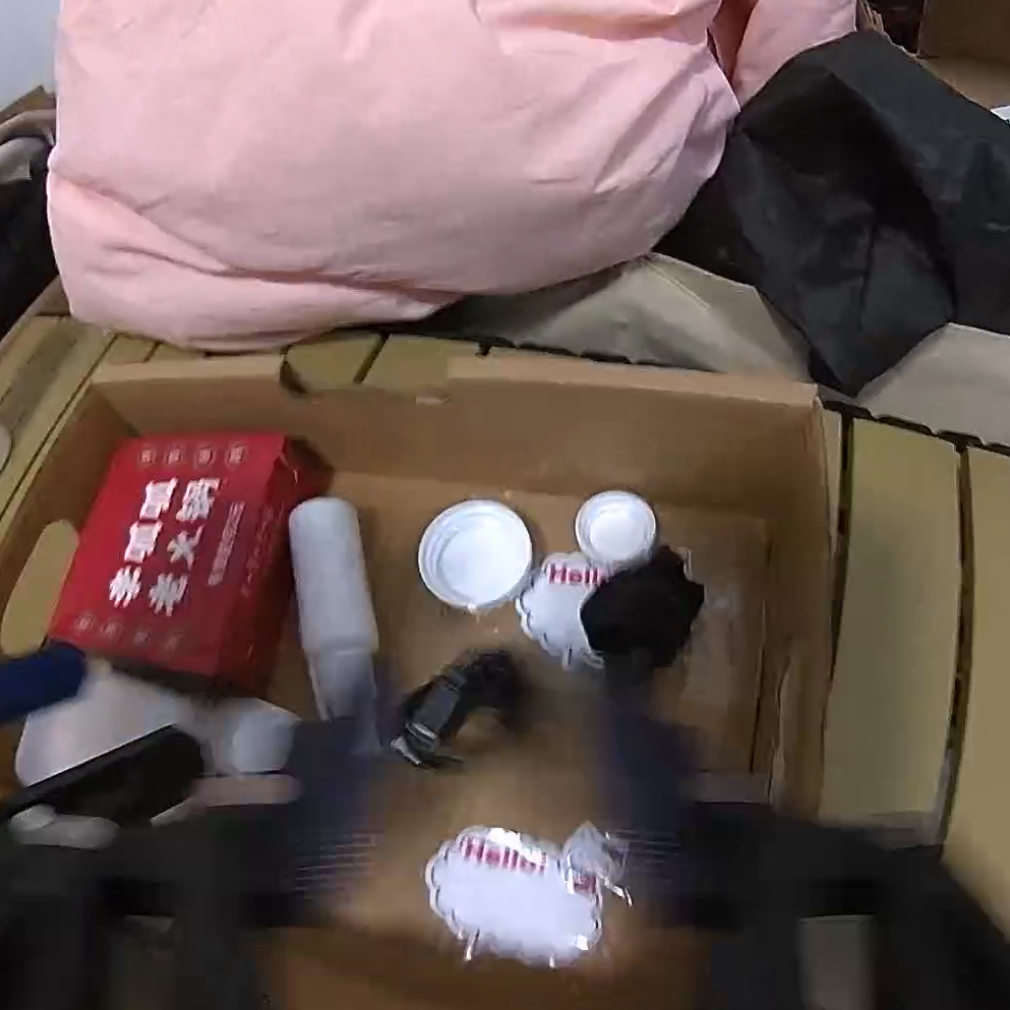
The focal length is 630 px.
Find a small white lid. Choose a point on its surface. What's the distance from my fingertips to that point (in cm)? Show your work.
Where the fingertips would meet: pixel (494, 681), depth ≈ 12.9 cm
Small white lid: pixel (474, 546), depth ≈ 22.4 cm
Ahead = object depth − fingertip depth = 22.4 − 12.9 = 9.5 cm
Right of the fingertips ≈ -0.6 cm
Down from the fingertips ≈ -2.3 cm
Straight-line distance = √(ahead² + right² + down²) = √(9.5² + (-0.6)² + (-2.3)²) = 9.8 cm
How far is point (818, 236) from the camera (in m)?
0.237
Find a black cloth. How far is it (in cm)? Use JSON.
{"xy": [886, 211], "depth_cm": 21.2}
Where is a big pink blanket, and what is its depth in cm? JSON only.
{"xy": [355, 82], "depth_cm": 19.1}
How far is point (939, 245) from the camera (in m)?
0.195
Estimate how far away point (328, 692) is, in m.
0.209
